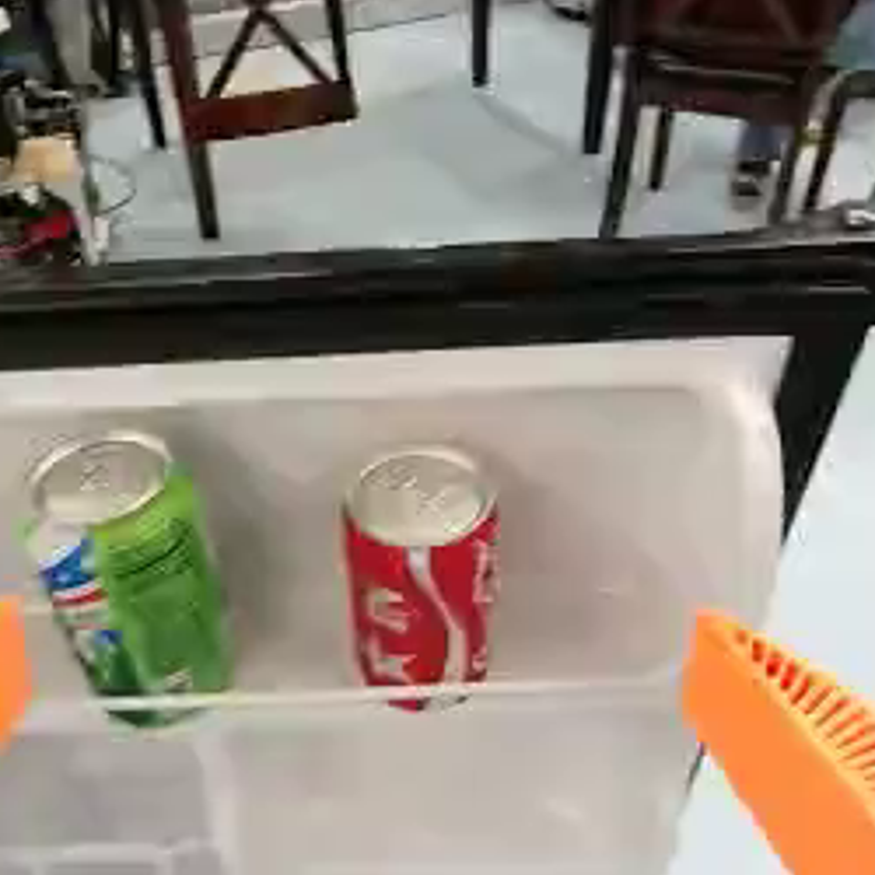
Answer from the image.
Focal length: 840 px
Operator: How wide is the red can at [421, 502], for grasping purposes? Roughly is fine.
Robot: 0.05 m wide.
Operator: What would a ruler say the red can at [421, 502] is, lengthwise? Roughly is fine.
Robot: 0.09 m or so.
Operator: Looking at this photo, what's the depth of the green can at [117, 544]? Roughly is fine.
Robot: I'd estimate 0.28 m.
Operator: Find the distance between the red can at [421, 502] and the camera. Roughly is fine.
Robot: About 0.30 m from the camera.
